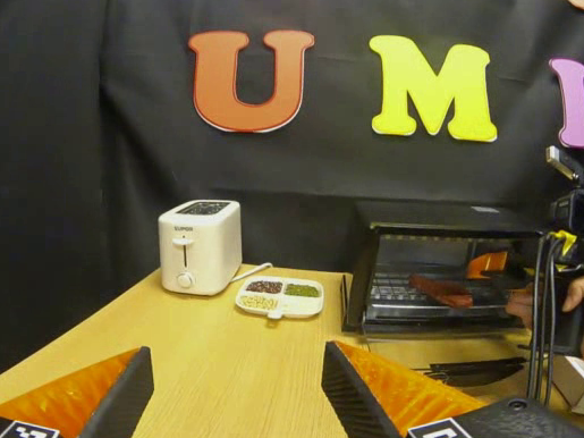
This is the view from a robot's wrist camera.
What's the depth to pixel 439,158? The camera is 81.6cm from pixel 439,158.
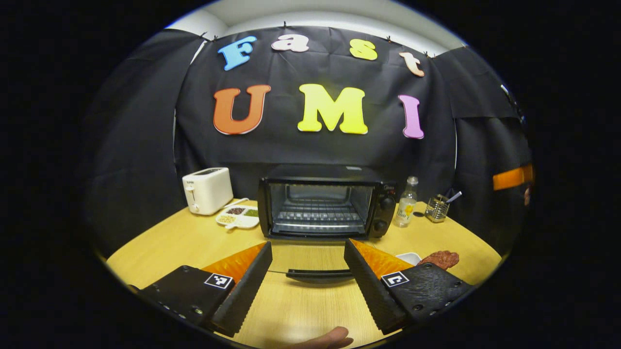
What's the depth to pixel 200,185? The camera is 43.1cm from pixel 200,185.
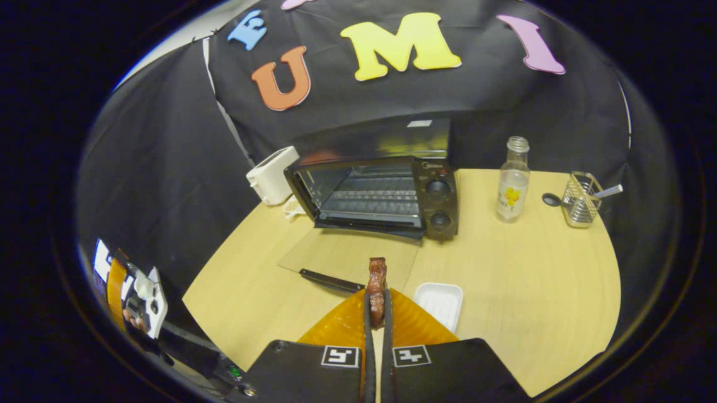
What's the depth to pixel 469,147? The camera is 58.8cm from pixel 469,147.
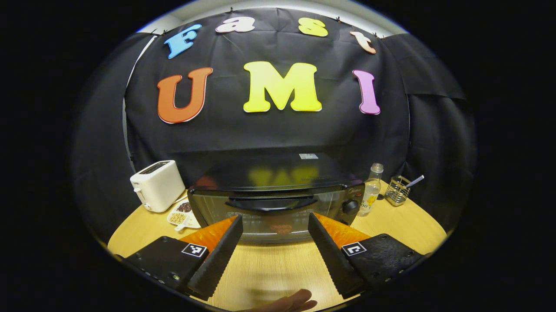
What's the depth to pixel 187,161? The camera is 53.3cm from pixel 187,161.
